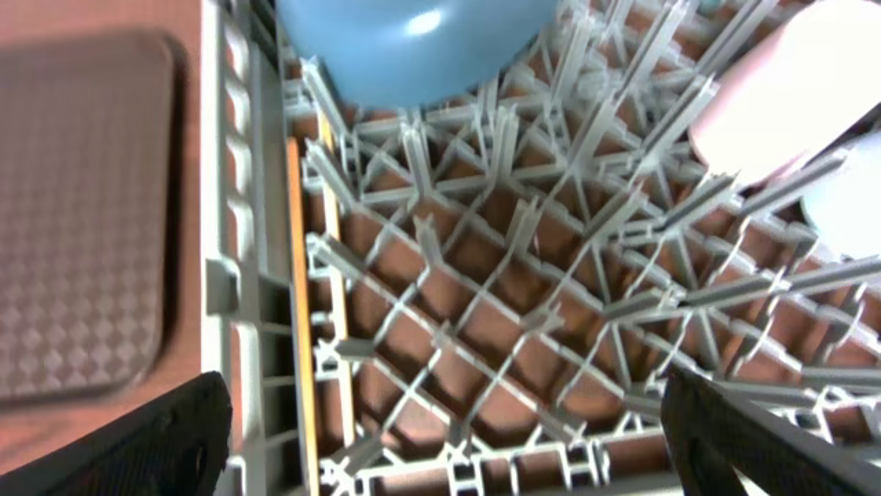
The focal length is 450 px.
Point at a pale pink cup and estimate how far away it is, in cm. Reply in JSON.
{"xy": [800, 90], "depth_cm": 22.5}
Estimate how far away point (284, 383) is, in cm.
27.2
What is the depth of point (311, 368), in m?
0.283
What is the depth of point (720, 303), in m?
0.245
